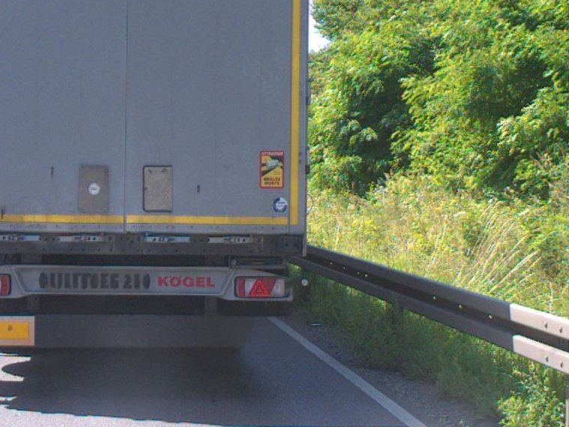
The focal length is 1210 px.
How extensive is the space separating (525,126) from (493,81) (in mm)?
1354

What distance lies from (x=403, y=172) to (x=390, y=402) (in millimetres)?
20531

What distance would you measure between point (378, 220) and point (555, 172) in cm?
444

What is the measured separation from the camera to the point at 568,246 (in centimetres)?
1453

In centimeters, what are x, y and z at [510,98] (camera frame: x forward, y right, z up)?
(2225, 400, 196)

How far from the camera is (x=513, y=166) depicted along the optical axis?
22004mm

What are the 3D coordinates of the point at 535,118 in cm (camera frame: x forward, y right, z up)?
(2025, 403, 148)

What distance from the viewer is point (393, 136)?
30538 mm

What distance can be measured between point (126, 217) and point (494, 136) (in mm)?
14232

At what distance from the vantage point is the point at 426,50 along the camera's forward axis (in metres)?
30.2

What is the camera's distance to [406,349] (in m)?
10.5

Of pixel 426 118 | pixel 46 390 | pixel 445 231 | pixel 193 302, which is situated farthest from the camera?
pixel 426 118

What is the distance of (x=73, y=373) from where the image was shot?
9.51 metres

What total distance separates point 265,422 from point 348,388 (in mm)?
1390

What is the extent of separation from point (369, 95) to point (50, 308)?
21111mm

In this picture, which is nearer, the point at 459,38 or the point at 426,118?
the point at 459,38

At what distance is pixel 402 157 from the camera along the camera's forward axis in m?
29.0

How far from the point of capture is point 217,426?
25.6ft

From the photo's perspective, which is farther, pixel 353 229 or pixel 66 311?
pixel 353 229

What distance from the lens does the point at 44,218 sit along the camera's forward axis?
26.8 feet

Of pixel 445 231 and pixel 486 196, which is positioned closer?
pixel 445 231

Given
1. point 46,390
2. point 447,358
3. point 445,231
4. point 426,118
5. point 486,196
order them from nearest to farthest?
point 46,390
point 447,358
point 445,231
point 486,196
point 426,118

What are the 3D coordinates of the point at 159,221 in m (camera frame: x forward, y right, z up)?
(8.25, -0.86, -0.05)
